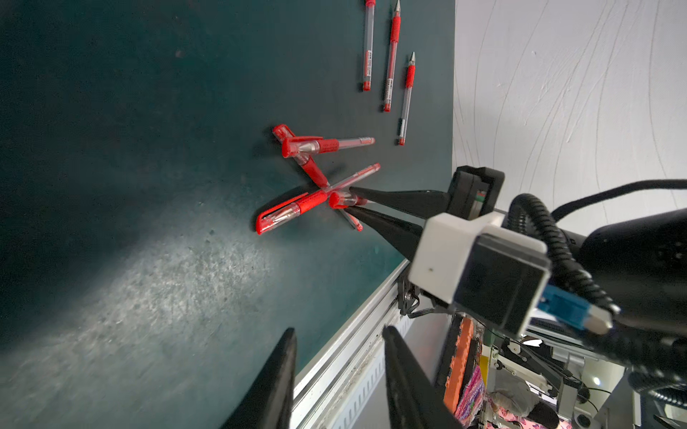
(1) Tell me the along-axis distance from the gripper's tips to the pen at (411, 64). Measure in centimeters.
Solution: around 35.2 cm
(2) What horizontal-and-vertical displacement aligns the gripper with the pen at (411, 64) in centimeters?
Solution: right 10.8 cm and up 10.4 cm
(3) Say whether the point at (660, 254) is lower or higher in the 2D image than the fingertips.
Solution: higher
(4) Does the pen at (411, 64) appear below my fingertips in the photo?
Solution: no
